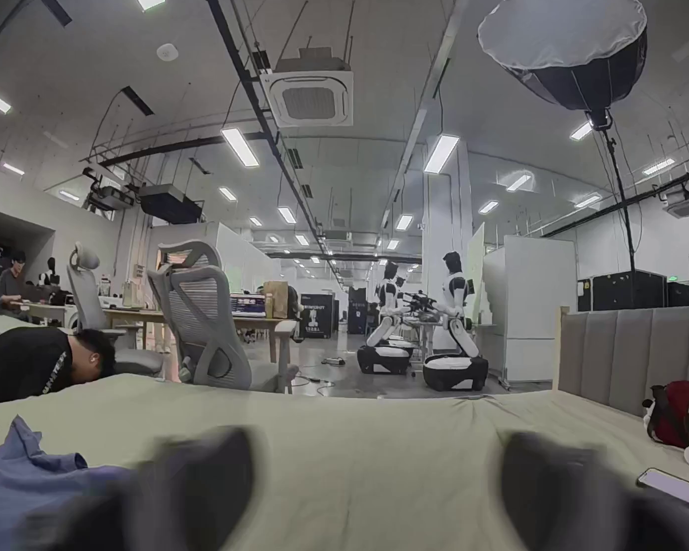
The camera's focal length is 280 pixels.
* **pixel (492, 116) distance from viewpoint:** 16ft
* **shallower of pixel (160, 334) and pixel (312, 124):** pixel (312, 124)
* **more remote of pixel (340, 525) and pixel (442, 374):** pixel (442, 374)
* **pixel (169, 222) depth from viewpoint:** 22ft
